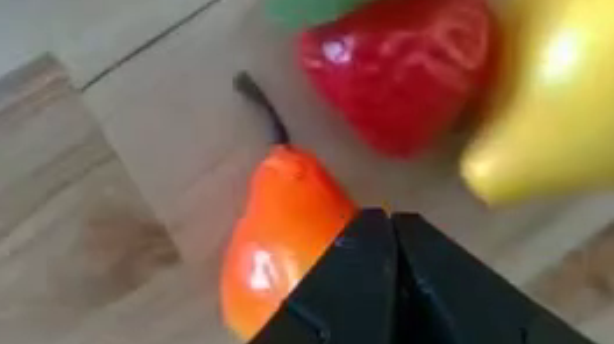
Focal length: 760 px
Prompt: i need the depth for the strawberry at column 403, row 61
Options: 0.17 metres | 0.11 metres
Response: 0.11 metres

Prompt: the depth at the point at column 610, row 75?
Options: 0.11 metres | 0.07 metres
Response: 0.11 metres

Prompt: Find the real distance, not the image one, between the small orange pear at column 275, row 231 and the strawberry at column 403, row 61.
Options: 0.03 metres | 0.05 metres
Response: 0.03 metres

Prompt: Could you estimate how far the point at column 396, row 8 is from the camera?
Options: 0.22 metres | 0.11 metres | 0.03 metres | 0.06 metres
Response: 0.11 metres

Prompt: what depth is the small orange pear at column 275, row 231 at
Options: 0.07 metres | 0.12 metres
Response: 0.12 metres

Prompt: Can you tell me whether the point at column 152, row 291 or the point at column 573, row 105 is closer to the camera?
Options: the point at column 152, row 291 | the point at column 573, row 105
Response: the point at column 573, row 105

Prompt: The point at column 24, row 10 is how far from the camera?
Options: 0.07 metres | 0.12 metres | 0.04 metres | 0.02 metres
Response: 0.12 metres

